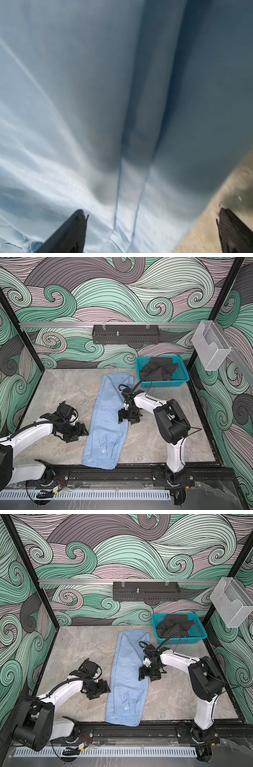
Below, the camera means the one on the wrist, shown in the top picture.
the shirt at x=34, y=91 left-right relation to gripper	left
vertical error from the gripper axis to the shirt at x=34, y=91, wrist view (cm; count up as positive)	6.4
